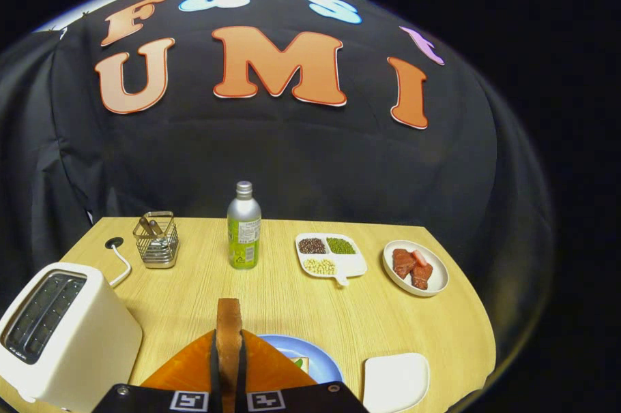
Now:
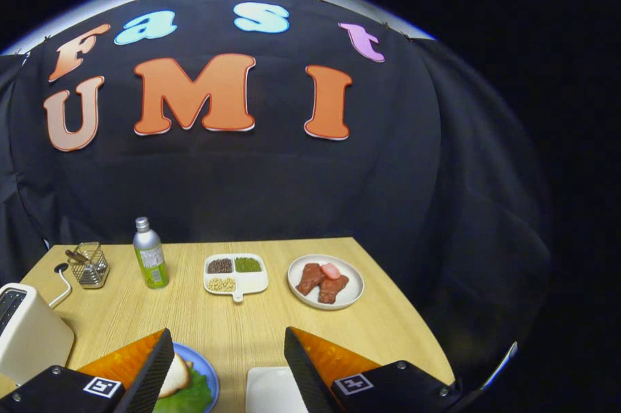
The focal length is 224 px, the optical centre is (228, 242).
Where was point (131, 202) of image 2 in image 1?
[200, 171]
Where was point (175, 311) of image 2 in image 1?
[272, 296]
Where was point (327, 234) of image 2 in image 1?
[400, 222]
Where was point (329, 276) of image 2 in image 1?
[420, 263]
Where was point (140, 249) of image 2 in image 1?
[238, 219]
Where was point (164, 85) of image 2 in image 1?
[249, 51]
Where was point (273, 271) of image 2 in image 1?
[365, 255]
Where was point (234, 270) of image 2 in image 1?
[329, 251]
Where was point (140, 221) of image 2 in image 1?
[242, 185]
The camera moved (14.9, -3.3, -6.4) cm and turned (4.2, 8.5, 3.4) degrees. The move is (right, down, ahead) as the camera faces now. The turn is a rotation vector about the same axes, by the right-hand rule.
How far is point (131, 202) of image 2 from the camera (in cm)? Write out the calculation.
Same point in image 1: (200, 171)
Lens distortion: too large to triangulate
Estimated depth ≈ 73.5 cm
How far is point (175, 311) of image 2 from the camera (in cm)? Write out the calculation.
Same point in image 1: (272, 296)
Lens distortion: too large to triangulate
Estimated depth ≈ 46.2 cm
